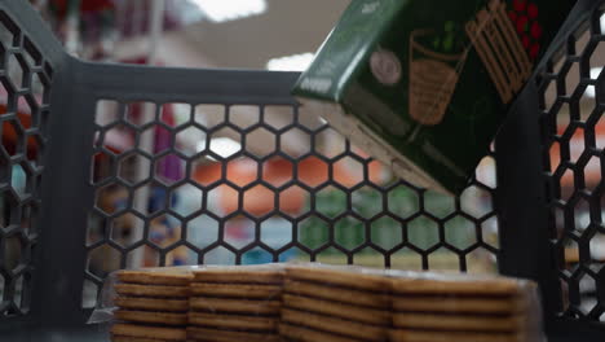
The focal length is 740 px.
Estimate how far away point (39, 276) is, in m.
0.427
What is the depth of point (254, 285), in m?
0.371
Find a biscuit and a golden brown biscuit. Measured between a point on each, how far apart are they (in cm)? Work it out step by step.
Biscuit: pixel (458, 286), depth ≈ 33.3 cm
Golden brown biscuit: pixel (458, 321), depth ≈ 33.2 cm
Gap across the image ≈ 1.5 cm
Depth gap = 33.3 − 33.2 = 0.1 cm
Total distance = √(gap across the image² + depth gap²) = √(1.5² + 0.1²) = 1.5 cm
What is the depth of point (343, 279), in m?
0.349
